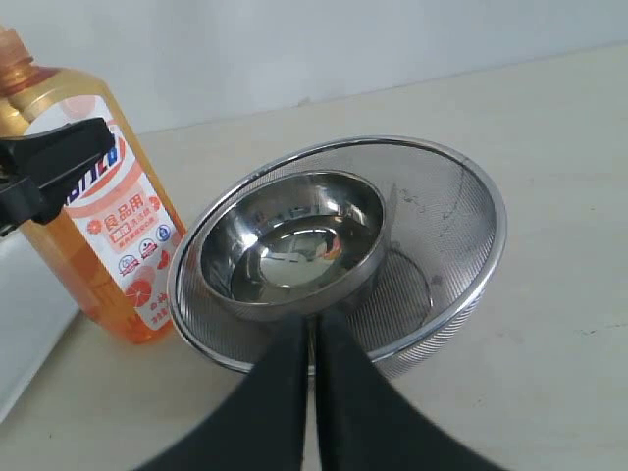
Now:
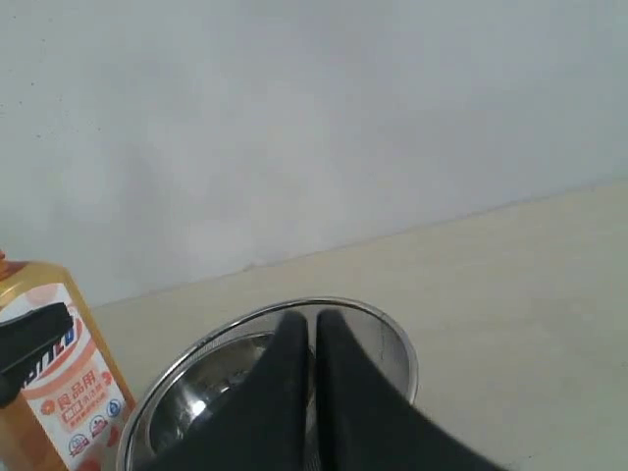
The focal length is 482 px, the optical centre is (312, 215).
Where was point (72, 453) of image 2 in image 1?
[122, 272]
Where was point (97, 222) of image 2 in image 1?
[141, 38]
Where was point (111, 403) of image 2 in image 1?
[160, 228]
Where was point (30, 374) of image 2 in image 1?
[73, 192]
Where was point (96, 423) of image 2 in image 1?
[146, 246]
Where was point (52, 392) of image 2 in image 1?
[98, 211]
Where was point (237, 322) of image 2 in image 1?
[294, 156]
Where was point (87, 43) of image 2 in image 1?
out of view
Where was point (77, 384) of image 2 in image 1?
[123, 206]
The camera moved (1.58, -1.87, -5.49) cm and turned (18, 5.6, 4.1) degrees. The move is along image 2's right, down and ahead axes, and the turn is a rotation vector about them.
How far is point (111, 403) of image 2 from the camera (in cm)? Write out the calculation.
In image 1: (160, 228)
Lens distortion: small
Without the rotation = (160, 228) rotated by (-18, -5.6, -4.1) degrees = (101, 404)
Disparity in x = 101 - 111 = -10 px
Pixels from centre = 101 - 312 = -211 px
Depth = (focal length × move right - pixels from centre × move ahead) / disparity = (482 × 1.58 - (-211) × (-5.49)) / (-10) = (761.56 - 1158.39) / (-10) = -396.83 / (-10) = 39.7 cm
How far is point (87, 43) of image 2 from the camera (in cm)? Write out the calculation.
In image 1: out of view, so can't triangulate
Estimated depth ≈ 61.8 cm
